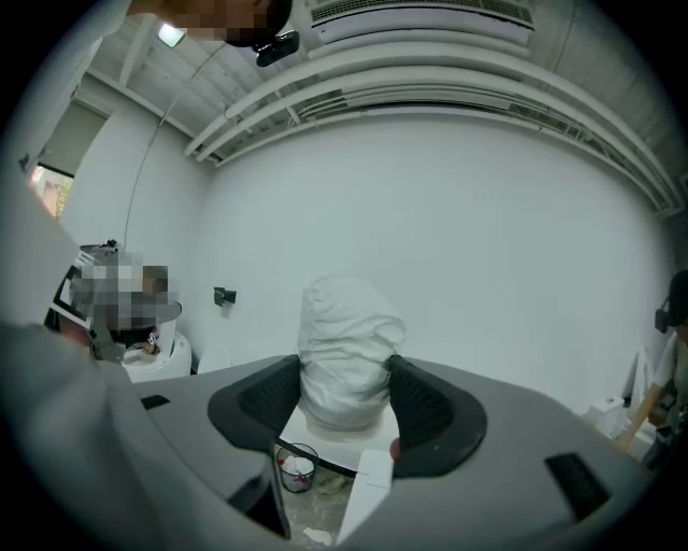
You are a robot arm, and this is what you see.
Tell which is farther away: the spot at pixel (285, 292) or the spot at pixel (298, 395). spot at pixel (285, 292)
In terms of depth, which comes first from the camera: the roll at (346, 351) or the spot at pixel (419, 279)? roll at (346, 351)
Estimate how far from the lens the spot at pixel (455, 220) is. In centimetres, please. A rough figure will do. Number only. 69
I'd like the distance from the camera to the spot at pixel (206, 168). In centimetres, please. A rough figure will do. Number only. 155
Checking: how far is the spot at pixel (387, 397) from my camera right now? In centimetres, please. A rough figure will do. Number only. 10
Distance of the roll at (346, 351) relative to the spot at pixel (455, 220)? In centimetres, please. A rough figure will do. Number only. 86
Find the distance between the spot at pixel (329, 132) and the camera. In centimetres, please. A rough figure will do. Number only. 103
